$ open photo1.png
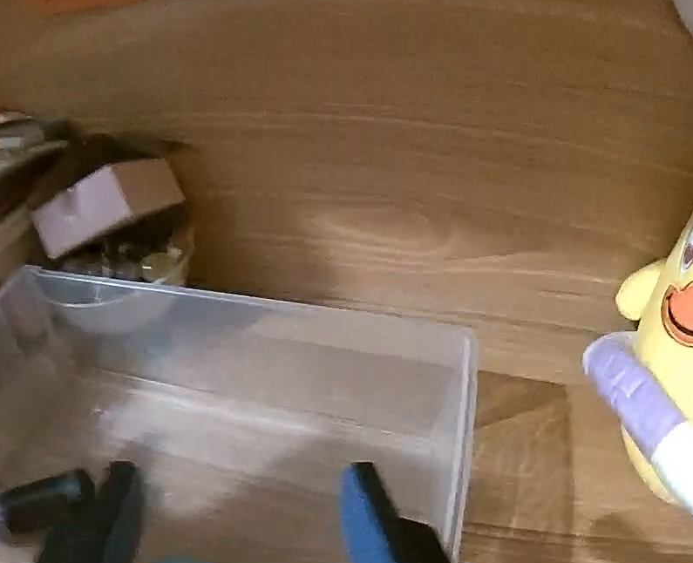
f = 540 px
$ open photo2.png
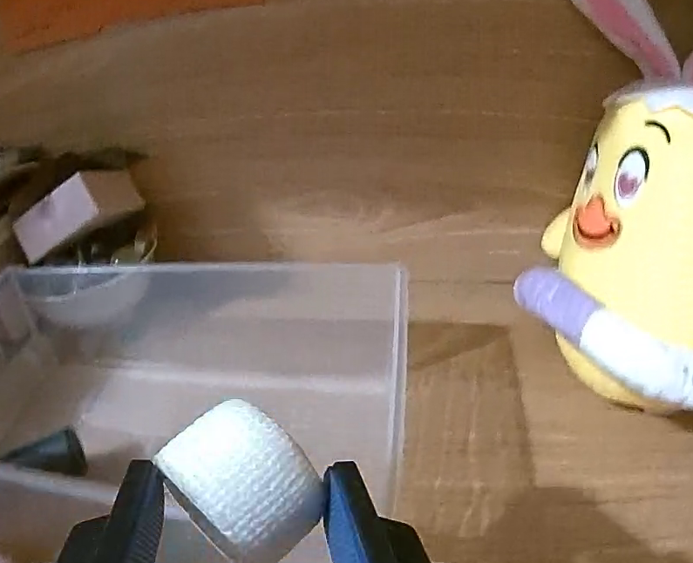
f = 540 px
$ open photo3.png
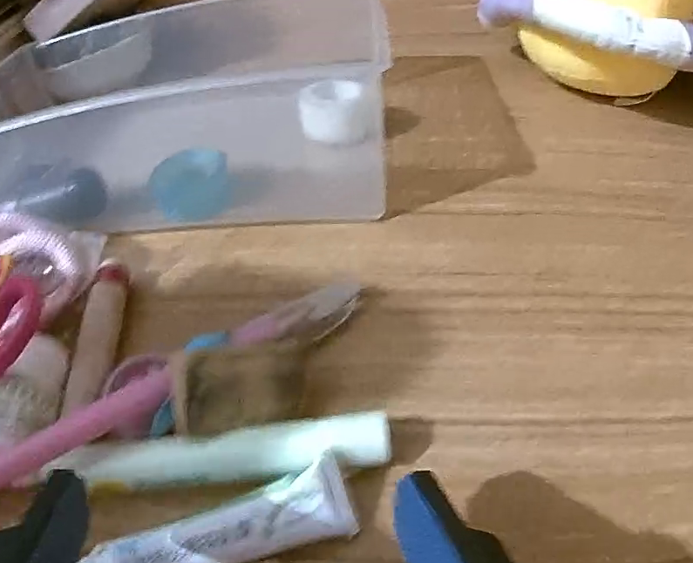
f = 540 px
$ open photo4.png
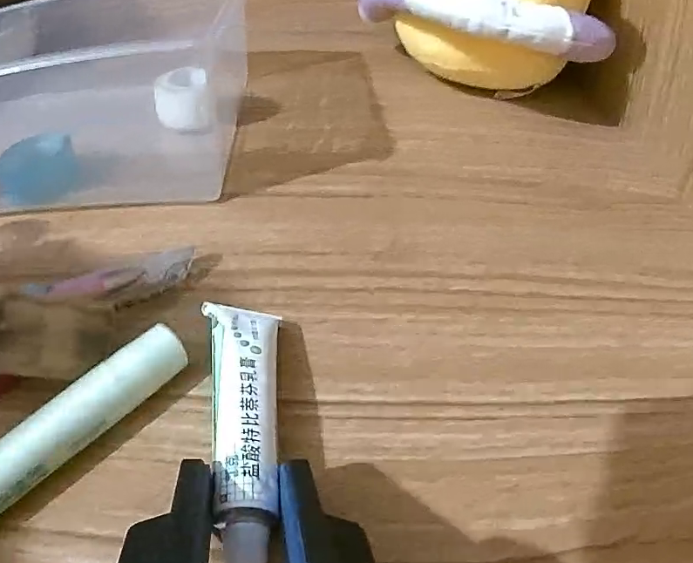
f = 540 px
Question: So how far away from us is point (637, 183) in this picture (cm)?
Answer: Roughly 26.2cm.

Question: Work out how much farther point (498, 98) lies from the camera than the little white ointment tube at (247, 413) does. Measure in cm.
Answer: Roughly 19.7cm.

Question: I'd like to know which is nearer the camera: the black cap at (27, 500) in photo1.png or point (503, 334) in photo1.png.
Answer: The black cap at (27, 500) in photo1.png.

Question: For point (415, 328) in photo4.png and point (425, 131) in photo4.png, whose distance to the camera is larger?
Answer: Point (425, 131) in photo4.png.

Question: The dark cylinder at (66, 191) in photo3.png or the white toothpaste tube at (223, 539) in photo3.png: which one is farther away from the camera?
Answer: The dark cylinder.

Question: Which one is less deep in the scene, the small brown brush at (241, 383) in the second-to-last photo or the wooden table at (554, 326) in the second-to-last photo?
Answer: The small brown brush.

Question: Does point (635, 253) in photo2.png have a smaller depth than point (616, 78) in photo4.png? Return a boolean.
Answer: True

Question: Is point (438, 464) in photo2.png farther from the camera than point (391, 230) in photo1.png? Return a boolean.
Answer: False

